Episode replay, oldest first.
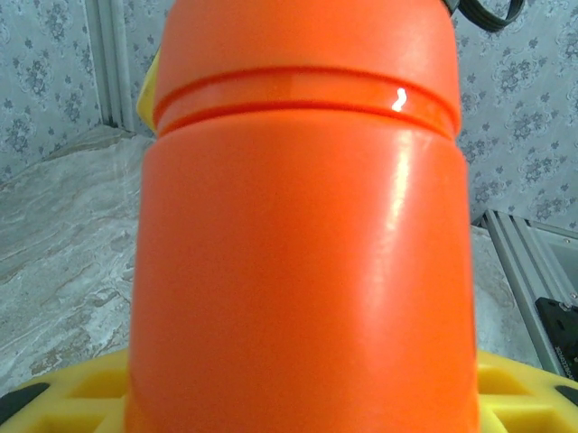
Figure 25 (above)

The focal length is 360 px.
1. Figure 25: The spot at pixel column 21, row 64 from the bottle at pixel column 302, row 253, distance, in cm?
around 60.1 cm
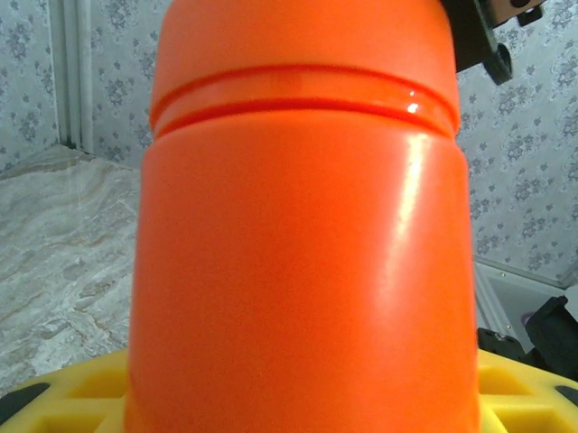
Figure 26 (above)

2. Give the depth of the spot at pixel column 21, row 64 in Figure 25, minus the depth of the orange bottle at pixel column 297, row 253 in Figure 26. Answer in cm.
42.6 cm
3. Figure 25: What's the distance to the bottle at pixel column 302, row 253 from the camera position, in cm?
around 4.6 cm
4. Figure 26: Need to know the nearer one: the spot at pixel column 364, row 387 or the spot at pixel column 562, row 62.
the spot at pixel column 364, row 387
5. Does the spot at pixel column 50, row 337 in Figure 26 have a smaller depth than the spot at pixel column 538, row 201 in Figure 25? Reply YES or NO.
YES
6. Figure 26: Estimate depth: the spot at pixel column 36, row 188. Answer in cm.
around 50.3 cm
